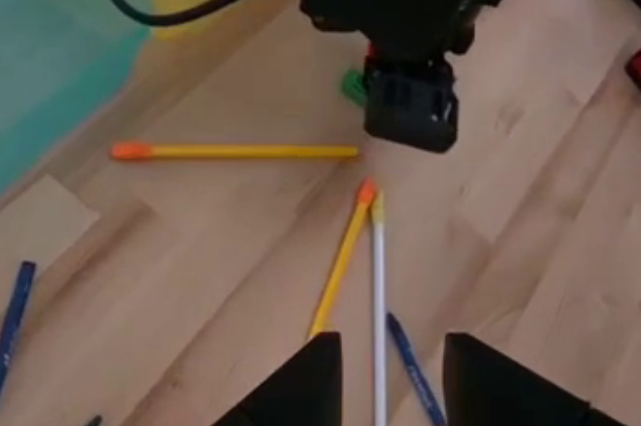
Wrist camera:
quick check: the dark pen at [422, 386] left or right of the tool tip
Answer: right
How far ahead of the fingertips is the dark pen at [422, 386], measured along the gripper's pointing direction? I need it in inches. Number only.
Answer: 10.6
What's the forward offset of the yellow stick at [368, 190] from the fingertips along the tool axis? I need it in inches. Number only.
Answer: 13.2
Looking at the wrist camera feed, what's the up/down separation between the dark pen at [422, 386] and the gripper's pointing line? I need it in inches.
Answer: down by 6.8
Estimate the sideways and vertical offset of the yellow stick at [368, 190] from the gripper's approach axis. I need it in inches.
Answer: right by 0.2, down by 1.9
